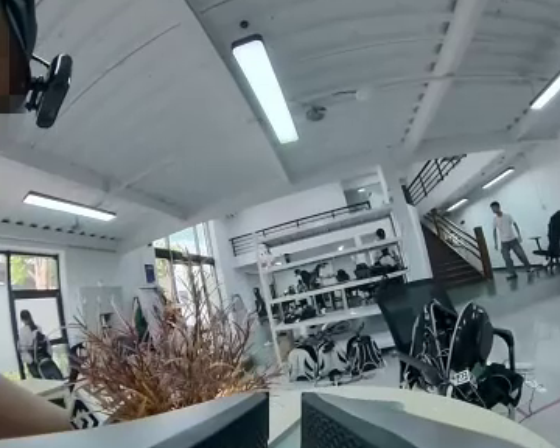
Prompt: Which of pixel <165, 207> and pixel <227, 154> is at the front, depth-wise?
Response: pixel <227, 154>

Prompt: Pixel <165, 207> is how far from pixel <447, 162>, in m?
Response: 6.14 meters

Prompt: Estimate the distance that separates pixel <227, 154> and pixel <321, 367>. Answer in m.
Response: 2.81 meters

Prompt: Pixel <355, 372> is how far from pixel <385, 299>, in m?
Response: 1.49 meters

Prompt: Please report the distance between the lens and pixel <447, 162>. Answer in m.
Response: 5.04 meters

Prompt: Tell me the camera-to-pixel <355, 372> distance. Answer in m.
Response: 2.11 meters

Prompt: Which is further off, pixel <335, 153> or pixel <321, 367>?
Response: pixel <335, 153>

